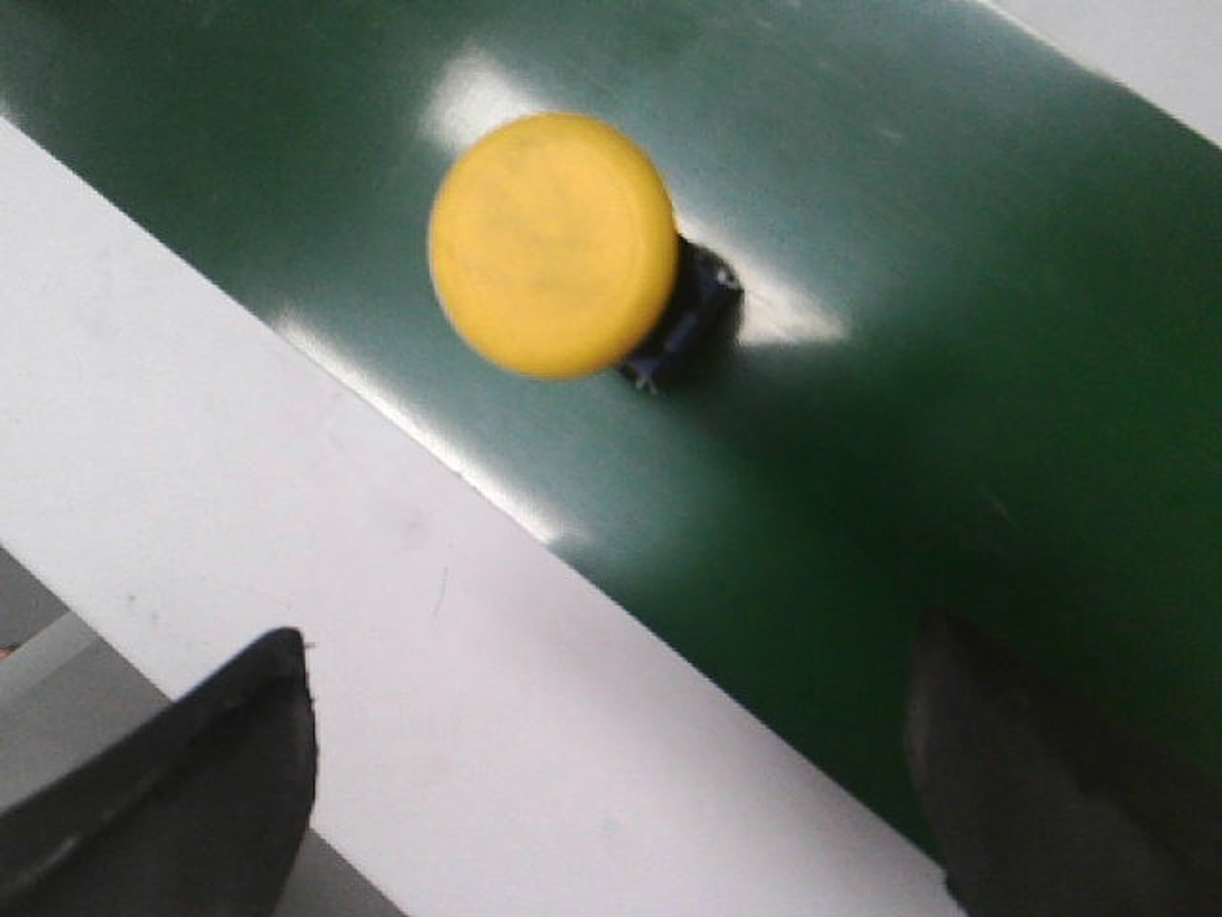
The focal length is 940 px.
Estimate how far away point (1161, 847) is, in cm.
6.7
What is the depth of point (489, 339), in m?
0.134
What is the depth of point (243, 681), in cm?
9.7
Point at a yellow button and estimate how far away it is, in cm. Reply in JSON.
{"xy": [554, 239], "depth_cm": 13.0}
